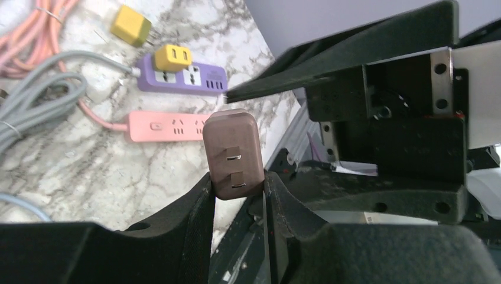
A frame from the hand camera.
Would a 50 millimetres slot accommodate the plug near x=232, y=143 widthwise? Yes
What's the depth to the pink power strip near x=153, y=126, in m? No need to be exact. 0.37 metres
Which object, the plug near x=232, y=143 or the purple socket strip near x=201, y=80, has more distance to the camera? The purple socket strip
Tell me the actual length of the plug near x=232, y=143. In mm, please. 43 millimetres
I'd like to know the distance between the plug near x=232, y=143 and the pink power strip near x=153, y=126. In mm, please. 283 millimetres
